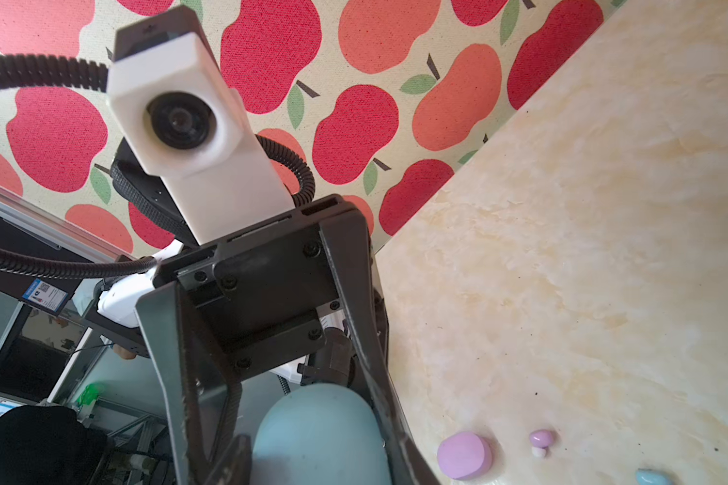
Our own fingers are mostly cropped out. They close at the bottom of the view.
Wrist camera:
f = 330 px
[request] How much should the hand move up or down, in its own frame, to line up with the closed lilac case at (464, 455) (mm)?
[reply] down by 252 millimetres
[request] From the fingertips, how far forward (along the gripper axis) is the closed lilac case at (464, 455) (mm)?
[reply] 181 millimetres
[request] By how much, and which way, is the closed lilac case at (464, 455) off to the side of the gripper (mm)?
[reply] right by 164 millimetres
